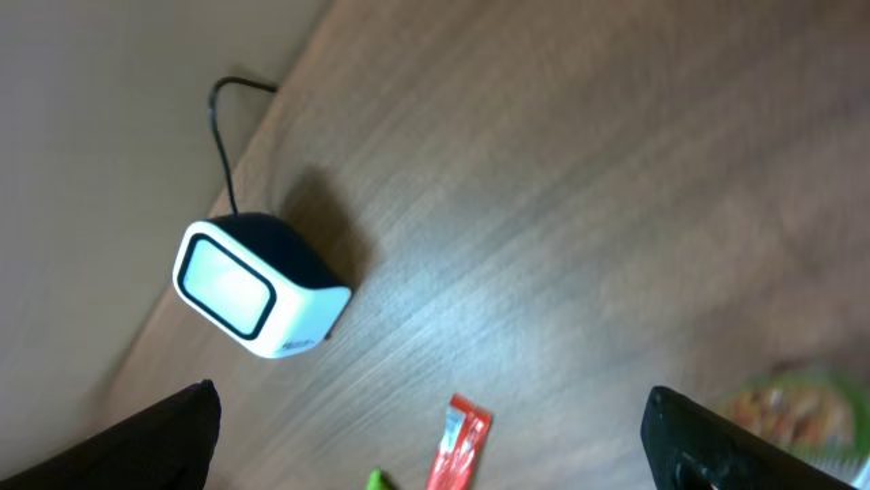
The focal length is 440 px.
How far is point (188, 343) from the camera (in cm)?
54.9
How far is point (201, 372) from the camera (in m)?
0.545
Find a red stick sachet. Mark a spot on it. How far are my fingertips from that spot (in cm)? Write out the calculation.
Where the fingertips would meet: at (429, 405), depth ≈ 9.5 cm
Red stick sachet: at (457, 443), depth ≈ 34.8 cm
Ahead = object depth - fingertip depth = 34.8 - 9.5 = 25.3 cm
Right of the fingertips ≈ 2.1 cm
Down from the fingertips ≈ 12.3 cm
Total distance = √(ahead² + right² + down²) = √(25.3² + 2.1² + 12.3²) = 28.2 cm
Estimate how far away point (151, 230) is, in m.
0.446
